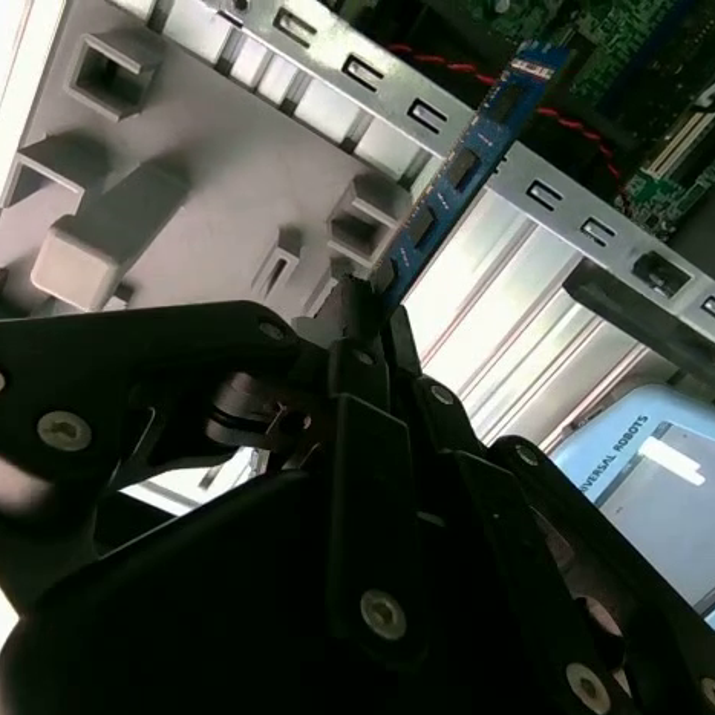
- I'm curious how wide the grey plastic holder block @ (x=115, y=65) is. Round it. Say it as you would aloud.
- Four centimetres
